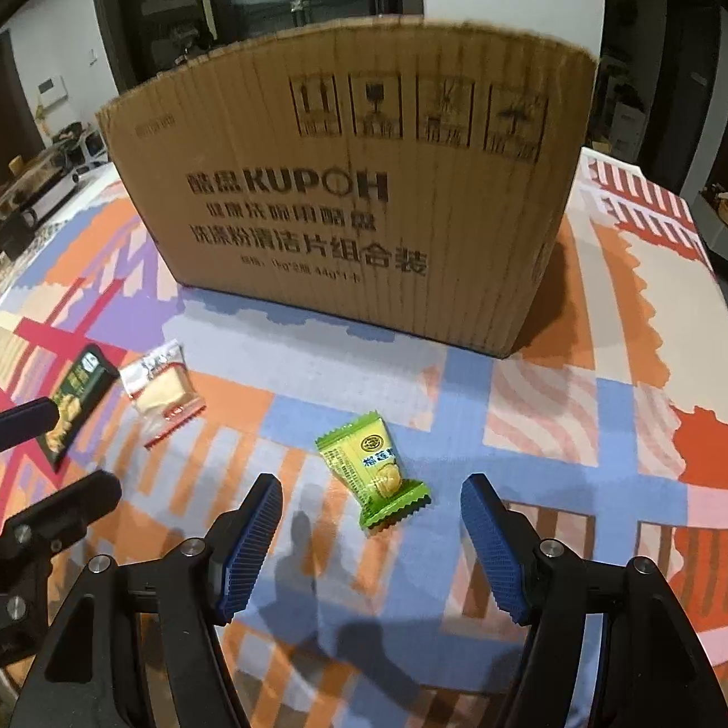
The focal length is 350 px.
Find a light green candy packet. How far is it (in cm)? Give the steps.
Pixel: (375, 474)
Endpoints: (347, 424), (398, 515)
Span in pixels = sqrt((398 - 347)^2 + (515 - 424)^2) = 104 px
True span: about 4.3 cm
Distance from the camera = focal length * true span / span in pixels = 350 * 4.3 / 104 = 14.5 cm
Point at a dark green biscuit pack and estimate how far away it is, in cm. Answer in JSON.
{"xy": [78, 401], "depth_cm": 16.7}
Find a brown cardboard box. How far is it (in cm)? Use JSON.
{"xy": [355, 185], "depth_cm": 11.2}
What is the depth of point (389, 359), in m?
0.179
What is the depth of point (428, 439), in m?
0.156
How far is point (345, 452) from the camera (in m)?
0.137
